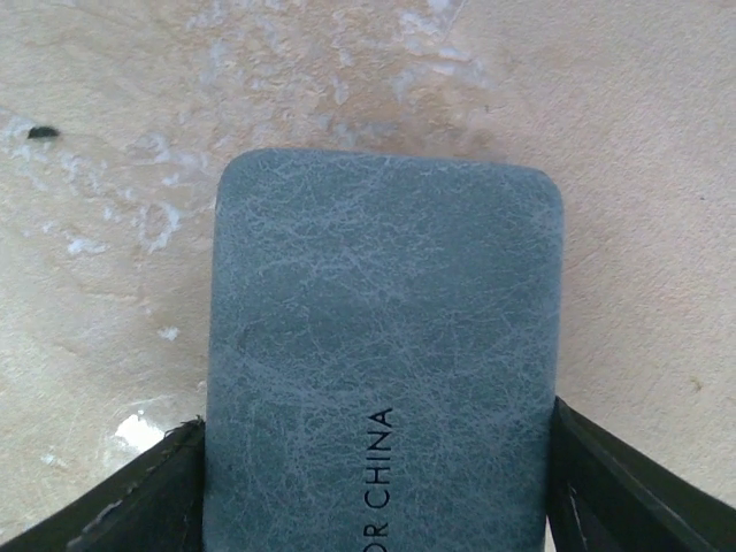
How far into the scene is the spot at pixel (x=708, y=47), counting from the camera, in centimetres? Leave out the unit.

11.9

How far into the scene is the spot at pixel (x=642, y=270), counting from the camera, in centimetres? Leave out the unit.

11.9

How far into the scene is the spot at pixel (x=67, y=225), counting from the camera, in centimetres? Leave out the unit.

11.0

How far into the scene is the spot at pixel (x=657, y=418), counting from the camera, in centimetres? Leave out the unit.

12.0

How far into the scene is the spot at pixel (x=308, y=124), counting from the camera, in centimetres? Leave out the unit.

11.3

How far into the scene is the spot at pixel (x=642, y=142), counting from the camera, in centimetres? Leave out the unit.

11.8

